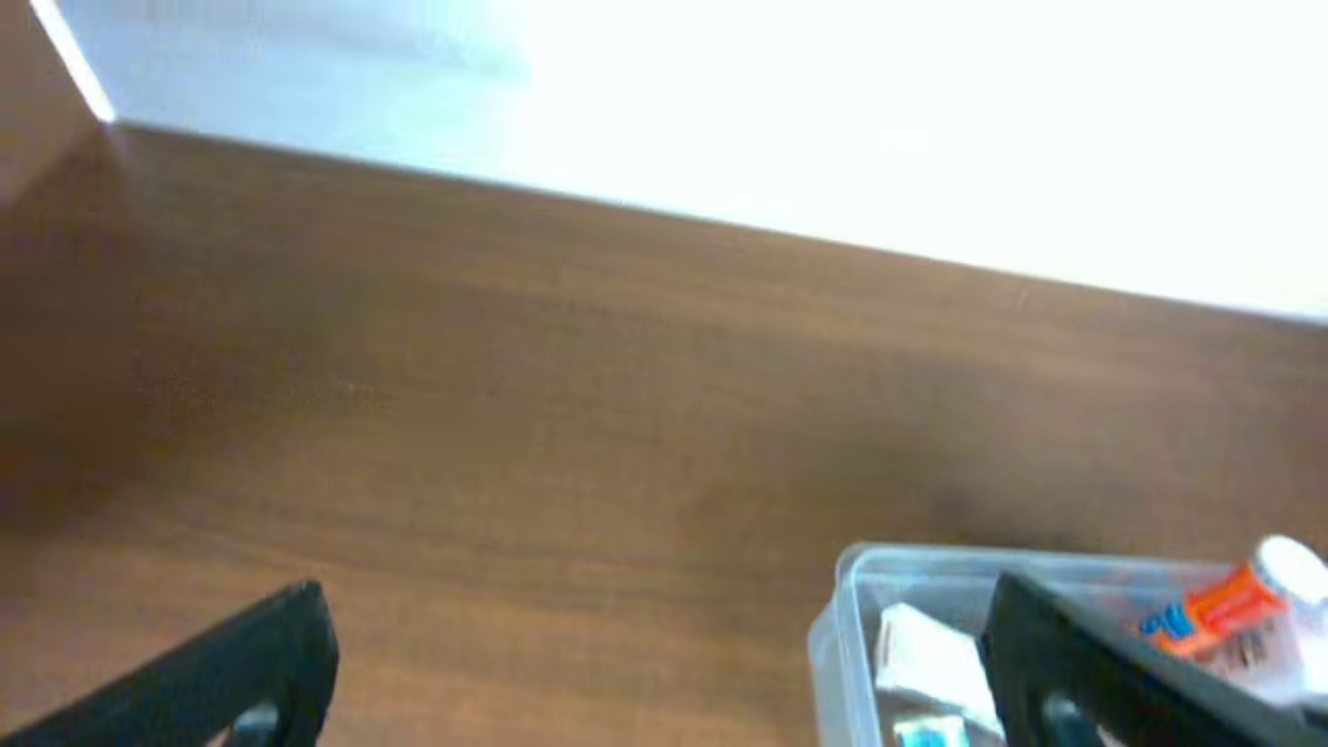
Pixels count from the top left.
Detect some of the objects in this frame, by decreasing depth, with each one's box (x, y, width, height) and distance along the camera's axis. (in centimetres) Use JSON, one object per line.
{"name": "clear plastic bin", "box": [809, 544, 419, 203], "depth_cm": 41.8}
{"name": "orange bottle", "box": [1137, 535, 191, 123], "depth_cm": 35.6}

